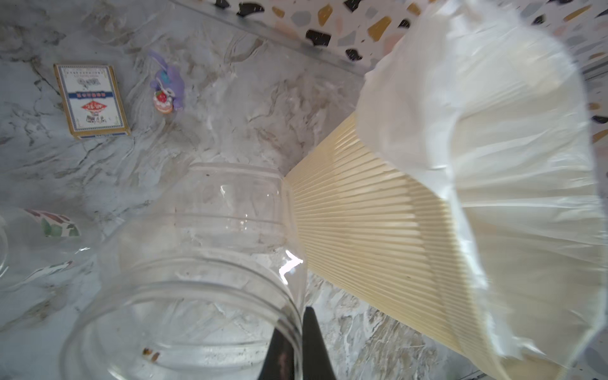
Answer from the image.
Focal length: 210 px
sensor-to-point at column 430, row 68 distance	11.7 centimeters
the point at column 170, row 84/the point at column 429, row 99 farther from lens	the point at column 170, row 84
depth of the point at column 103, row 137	29.0 centimeters
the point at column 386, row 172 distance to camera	14.8 centimeters
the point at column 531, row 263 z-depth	24.2 centimeters
